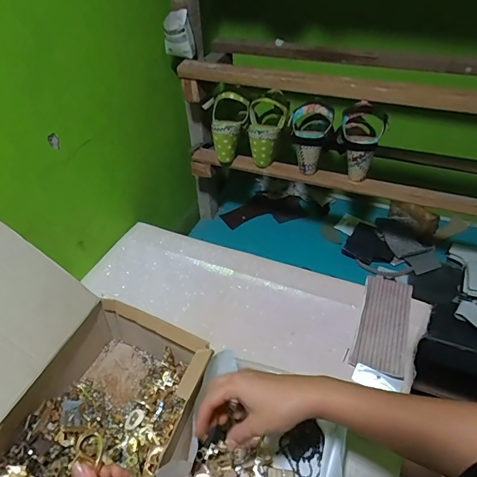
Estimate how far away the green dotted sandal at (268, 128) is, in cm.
80.5
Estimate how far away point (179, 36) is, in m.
0.739
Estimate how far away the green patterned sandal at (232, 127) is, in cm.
82.2
